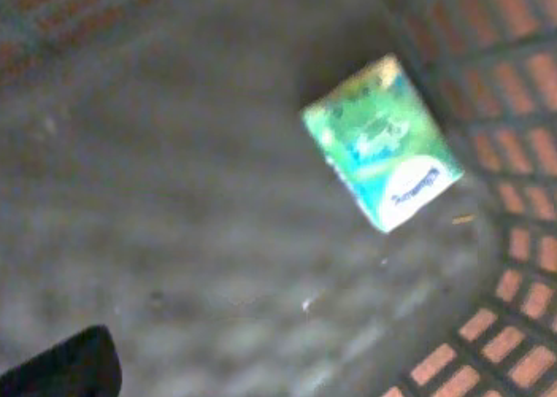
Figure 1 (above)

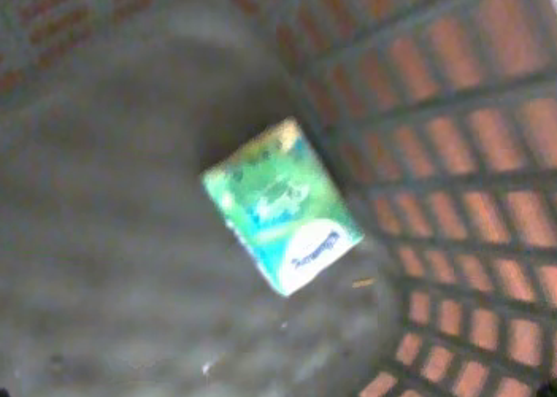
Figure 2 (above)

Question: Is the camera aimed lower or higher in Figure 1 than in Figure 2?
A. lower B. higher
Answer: A.

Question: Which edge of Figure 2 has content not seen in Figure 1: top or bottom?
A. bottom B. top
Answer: B.

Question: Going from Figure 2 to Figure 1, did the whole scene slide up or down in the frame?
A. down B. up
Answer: B.

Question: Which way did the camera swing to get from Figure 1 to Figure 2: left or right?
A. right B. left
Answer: A.

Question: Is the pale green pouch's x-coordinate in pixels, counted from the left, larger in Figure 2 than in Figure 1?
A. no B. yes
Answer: A.

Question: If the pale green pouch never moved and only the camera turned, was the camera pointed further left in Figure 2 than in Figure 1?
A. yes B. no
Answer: B.

